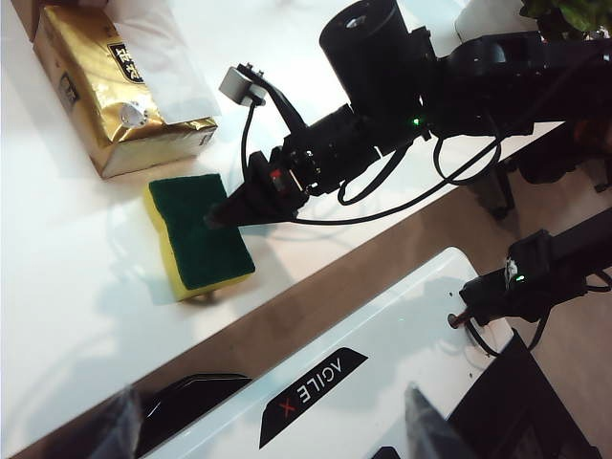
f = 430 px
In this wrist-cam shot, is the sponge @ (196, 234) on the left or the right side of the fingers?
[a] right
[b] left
[b] left
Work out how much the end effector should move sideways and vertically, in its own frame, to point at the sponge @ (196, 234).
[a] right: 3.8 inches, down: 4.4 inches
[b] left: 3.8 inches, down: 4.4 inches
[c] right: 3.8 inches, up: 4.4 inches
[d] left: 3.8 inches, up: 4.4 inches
[b] left: 3.8 inches, down: 4.4 inches
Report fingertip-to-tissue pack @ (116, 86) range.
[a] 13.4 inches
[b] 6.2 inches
[a] 13.4 inches
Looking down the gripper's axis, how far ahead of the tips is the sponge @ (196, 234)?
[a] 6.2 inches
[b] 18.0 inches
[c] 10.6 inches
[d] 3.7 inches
[c] 10.6 inches
